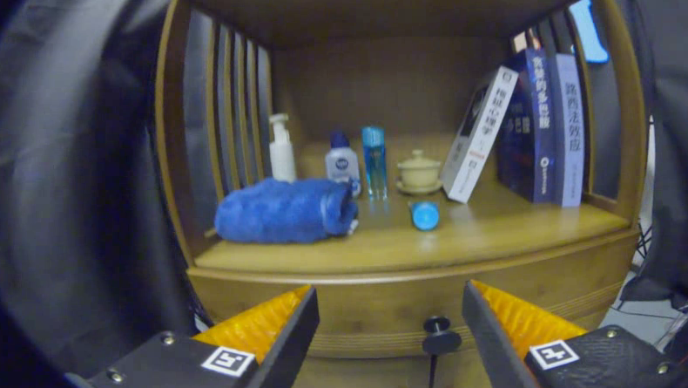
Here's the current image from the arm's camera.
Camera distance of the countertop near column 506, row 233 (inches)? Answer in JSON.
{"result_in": 11.4}
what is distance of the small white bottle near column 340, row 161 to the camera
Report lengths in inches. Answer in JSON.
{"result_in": 21.2}
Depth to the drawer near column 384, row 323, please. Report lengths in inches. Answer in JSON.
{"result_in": 10.6}
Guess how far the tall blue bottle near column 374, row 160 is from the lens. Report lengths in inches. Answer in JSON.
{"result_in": 20.2}
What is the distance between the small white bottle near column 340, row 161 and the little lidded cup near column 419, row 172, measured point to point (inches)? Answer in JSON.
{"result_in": 5.9}
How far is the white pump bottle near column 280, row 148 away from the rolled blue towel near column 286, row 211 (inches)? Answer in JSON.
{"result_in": 8.6}
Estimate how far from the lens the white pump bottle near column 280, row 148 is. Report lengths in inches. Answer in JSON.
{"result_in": 20.2}
